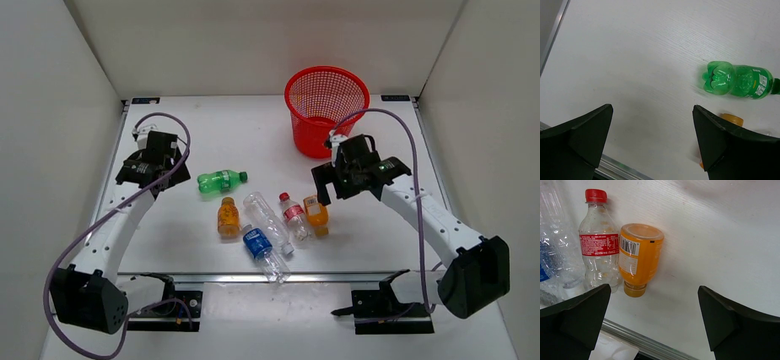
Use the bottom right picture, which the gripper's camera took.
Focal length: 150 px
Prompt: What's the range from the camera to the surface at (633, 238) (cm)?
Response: 19.2 cm

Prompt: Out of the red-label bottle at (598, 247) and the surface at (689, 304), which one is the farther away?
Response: the surface at (689, 304)

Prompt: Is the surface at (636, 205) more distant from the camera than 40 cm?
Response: no

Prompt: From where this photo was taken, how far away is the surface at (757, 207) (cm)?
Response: 22.9 cm

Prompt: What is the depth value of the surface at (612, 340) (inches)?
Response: 13.1 in

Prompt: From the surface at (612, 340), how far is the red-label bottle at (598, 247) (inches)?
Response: 9.0 in

